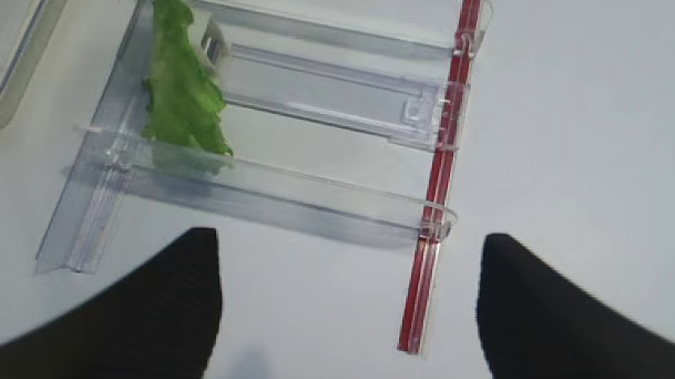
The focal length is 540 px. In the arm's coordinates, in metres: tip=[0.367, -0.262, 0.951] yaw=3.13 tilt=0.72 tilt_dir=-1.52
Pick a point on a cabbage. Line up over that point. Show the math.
Cabbage: at (176, 64)
Where the gripper would land: (370, 301)
Error right in the picture ≈ -0.076 m
Error up in the picture ≈ 0.086 m
Picture right, in the arm's axes = (cos(yaw), sin(yaw)) = (cos(3.13), sin(3.13)) = (-1.000, 0.012)
Picture up, in the arm's axes = (-sin(yaw), cos(yaw)) = (-0.012, -1.000)
Move = error right × picture right + error up × picture up = -0.076 × (-1.000, 0.012) + 0.086 × (-0.012, -1.000) = (0.075, -0.087) m
New position = tip + move = (0.367, -0.262) + (0.075, -0.087) = (0.442, -0.349) m
Length of the move = √(0.075² + (-0.087)²) = 0.115 m
Already lined up (within 0.02 m)? 0.115 ≥ 0.02, so no
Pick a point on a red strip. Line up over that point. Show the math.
Red strip: at (437, 187)
Where the gripper would land: (370, 301)
Error right in the picture ≈ 0.035 m
Error up in the picture ≈ 0.057 m
Picture right, in the arm's axes = (cos(yaw), sin(yaw)) = (cos(3.13), sin(3.13)) = (-1.000, 0.012)
Picture up, in the arm's axes = (-sin(yaw), cos(yaw)) = (-0.012, -1.000)
Move = error right × picture right + error up × picture up = 0.035 × (-1.000, 0.012) + 0.057 × (-0.012, -1.000) = (-0.036, -0.057) m
New position = tip + move = (0.367, -0.262) + (-0.036, -0.057) = (0.331, -0.319) m
Length of the move = √((-0.036)² + (-0.057)²) = 0.067 m
Already lined up (within 0.02 m)? 0.067 ≥ 0.02, so no
